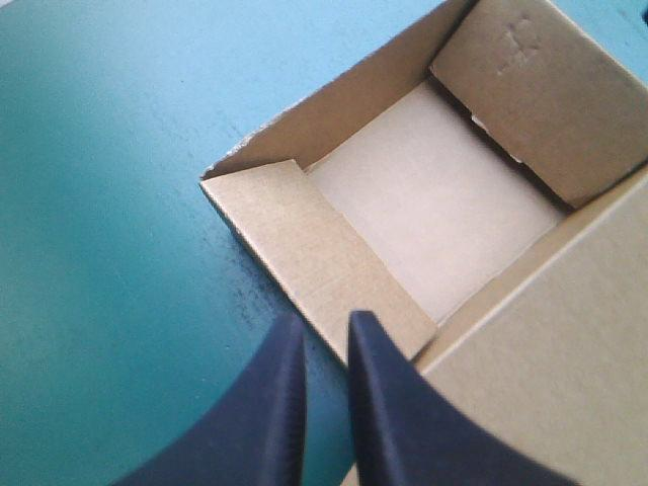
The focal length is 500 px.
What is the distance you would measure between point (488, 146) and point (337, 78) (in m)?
0.19

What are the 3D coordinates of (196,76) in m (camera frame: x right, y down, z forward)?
(-0.122, -0.141, 0.498)

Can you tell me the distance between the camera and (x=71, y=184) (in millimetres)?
465

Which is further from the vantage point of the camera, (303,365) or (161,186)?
(161,186)

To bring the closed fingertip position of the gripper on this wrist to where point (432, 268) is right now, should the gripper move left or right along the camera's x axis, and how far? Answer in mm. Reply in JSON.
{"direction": "right", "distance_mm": 94}

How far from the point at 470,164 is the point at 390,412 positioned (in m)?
0.41

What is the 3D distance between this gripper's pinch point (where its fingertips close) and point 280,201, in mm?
253

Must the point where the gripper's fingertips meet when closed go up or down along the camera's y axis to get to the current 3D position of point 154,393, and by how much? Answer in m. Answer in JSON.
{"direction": "down", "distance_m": 0.109}

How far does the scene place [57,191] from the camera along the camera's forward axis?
1.521ft

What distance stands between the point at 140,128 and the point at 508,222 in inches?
13.80

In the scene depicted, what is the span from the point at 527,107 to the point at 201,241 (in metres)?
0.29

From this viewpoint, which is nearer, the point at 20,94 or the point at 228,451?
the point at 228,451

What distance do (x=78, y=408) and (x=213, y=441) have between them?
0.40 meters

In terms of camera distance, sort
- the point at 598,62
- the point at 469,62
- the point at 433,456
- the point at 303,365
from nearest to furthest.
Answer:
the point at 433,456, the point at 303,365, the point at 598,62, the point at 469,62

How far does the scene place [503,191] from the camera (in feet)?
1.46

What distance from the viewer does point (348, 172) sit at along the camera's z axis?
18.00 inches

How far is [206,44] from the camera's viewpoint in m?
0.51

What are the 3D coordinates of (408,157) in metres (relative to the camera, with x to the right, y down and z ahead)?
(0.081, -0.056, 0.460)

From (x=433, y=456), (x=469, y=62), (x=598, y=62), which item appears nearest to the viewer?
(x=433, y=456)

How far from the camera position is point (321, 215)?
405 mm

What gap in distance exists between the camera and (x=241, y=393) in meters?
0.08

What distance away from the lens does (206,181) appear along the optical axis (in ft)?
1.06

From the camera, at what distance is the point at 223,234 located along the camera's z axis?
0.44 meters

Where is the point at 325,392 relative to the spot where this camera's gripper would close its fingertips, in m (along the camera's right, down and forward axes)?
(0.003, 0.107, 0.278)

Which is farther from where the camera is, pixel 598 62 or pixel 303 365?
pixel 598 62

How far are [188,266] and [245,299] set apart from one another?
0.06 m

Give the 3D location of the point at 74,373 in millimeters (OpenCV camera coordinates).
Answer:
(-200, 126, 412)
